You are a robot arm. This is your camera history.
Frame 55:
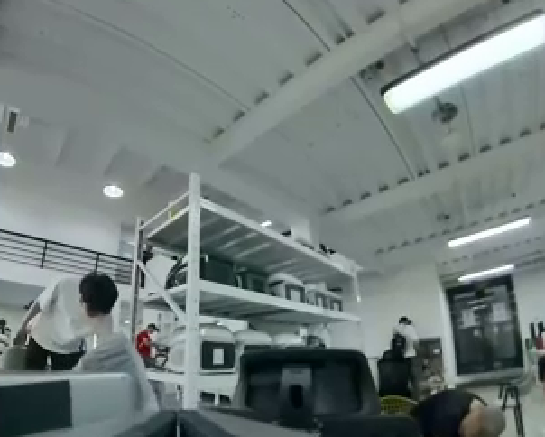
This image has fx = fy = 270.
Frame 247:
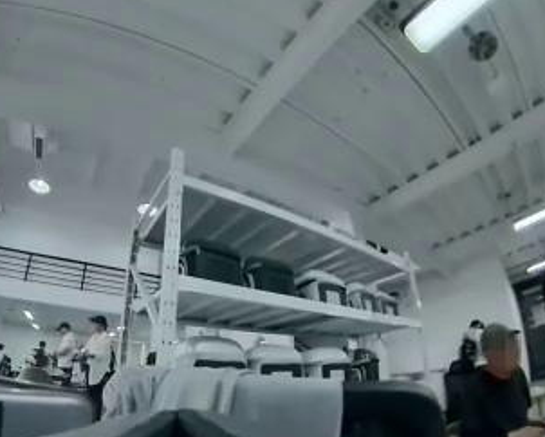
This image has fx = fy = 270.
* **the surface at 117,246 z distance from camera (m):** 6.12
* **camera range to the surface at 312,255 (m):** 1.79
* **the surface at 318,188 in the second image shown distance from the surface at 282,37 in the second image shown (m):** 1.44
